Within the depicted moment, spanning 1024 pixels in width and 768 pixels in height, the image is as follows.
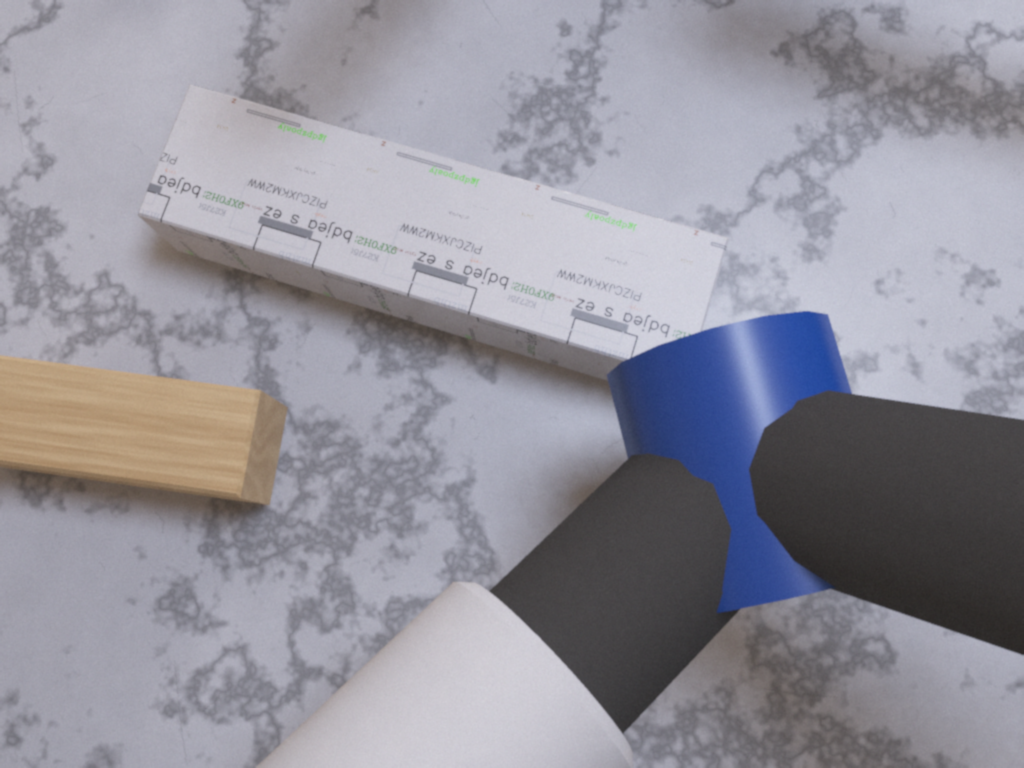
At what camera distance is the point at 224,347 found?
0.347 m

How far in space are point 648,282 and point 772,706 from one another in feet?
0.468

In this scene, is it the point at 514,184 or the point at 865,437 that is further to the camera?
the point at 514,184

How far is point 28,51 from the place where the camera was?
0.371 meters

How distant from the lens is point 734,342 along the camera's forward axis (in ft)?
0.730

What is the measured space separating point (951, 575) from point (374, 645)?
20.0 centimetres

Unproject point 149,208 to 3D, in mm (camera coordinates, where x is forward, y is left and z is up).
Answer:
(317, 117, 57)

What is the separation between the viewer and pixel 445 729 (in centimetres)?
19.4

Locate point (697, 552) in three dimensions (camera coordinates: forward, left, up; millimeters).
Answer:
(216, -41, -37)

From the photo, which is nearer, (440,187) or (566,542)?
(566,542)

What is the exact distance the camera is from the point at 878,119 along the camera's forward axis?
0.354 m

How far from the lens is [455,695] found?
0.197 m

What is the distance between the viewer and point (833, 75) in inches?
14.08

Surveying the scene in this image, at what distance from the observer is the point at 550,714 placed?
7.70 inches

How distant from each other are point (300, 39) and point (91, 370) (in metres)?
0.148

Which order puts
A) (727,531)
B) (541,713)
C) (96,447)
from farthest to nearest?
(96,447)
(727,531)
(541,713)

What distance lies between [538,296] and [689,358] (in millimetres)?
91
